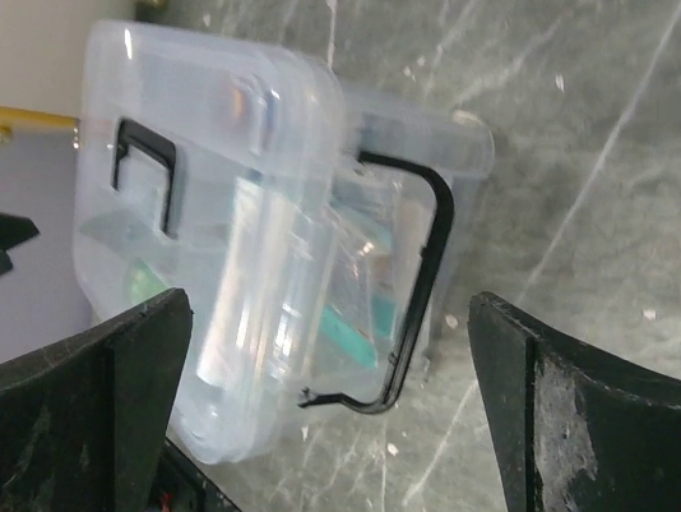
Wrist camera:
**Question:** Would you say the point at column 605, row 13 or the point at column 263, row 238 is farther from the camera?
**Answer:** The point at column 605, row 13

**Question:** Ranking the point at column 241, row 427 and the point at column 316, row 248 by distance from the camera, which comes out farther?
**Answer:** The point at column 241, row 427

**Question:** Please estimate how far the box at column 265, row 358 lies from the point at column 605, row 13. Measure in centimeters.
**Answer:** Roughly 20.0 centimetres

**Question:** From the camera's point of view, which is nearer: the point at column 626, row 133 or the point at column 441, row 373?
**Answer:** The point at column 626, row 133

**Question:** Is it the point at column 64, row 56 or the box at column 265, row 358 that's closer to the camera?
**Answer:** The box at column 265, row 358

